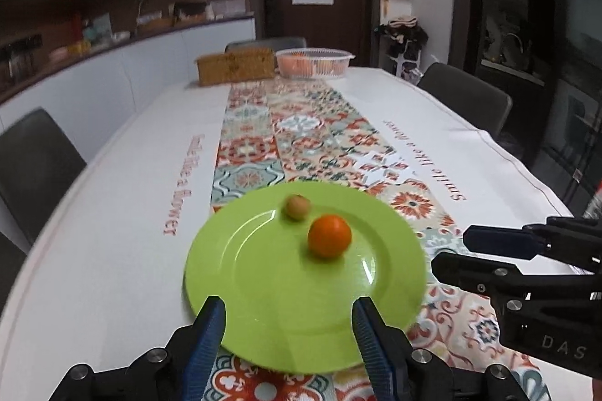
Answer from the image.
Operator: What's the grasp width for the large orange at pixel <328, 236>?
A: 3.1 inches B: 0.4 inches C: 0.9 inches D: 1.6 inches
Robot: D: 1.6 inches
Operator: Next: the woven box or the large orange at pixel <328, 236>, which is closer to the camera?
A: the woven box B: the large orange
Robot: B: the large orange
